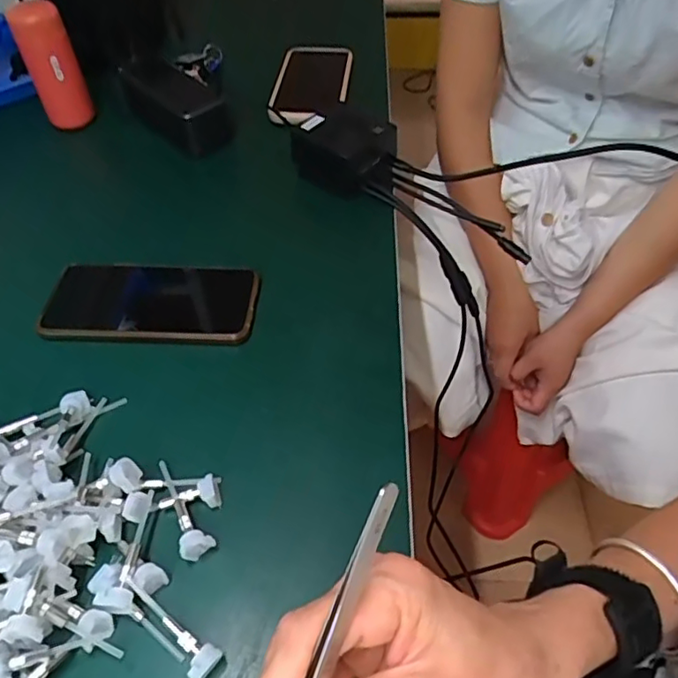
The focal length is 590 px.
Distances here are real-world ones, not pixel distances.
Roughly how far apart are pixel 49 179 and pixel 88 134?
0.246 feet

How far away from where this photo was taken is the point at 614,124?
67.0 centimetres

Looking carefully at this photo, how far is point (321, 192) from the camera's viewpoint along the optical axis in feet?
1.862

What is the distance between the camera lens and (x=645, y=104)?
0.642m

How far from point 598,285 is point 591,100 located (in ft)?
0.712

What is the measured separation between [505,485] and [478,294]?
0.461 metres

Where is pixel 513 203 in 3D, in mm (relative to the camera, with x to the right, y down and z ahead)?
(213, -166, 718)

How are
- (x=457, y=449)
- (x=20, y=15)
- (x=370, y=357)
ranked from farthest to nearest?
(x=457, y=449) → (x=20, y=15) → (x=370, y=357)

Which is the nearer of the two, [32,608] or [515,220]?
[32,608]

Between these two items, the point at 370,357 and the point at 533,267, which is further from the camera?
the point at 533,267

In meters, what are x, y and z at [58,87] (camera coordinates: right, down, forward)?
(-0.286, -0.256, 0.598)

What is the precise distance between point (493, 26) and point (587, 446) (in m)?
0.485

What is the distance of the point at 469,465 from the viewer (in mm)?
1034

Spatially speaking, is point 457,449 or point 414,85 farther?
point 414,85

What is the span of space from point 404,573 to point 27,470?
0.805ft

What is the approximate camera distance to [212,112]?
570 mm

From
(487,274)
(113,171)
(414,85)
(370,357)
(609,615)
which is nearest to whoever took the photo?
(609,615)

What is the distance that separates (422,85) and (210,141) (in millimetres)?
1508

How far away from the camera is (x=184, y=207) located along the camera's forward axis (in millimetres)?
627

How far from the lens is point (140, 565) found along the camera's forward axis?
1.074 ft

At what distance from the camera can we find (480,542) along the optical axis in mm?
1092

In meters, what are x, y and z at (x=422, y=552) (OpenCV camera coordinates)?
(0.119, 0.305, 0.839)

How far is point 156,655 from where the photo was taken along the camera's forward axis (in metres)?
0.309
